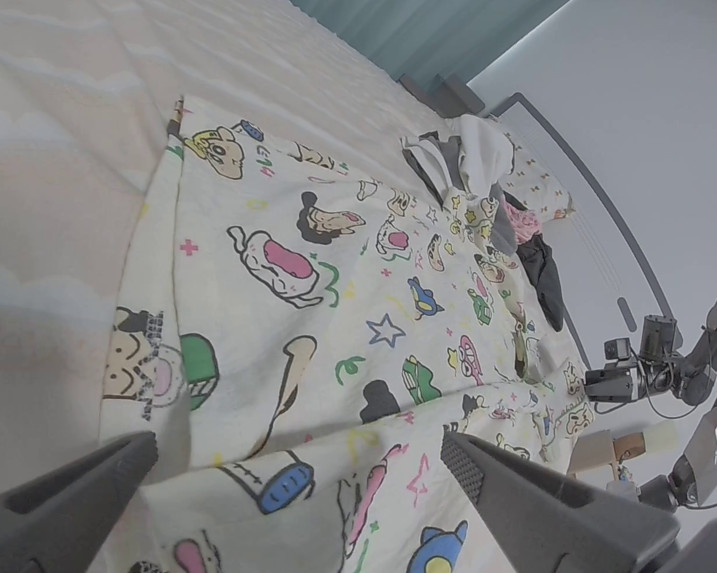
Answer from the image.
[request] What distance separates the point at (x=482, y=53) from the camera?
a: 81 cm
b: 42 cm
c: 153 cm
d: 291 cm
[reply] c: 153 cm
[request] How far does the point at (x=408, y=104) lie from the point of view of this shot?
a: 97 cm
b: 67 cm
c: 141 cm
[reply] a: 97 cm
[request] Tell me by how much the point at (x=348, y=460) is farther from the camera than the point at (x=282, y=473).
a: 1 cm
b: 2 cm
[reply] b: 2 cm
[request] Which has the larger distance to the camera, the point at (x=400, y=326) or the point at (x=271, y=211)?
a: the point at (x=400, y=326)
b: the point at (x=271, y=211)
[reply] a: the point at (x=400, y=326)
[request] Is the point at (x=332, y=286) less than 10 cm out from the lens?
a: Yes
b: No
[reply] b: No
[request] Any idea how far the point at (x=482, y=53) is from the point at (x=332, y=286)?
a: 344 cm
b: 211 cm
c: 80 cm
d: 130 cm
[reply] b: 211 cm
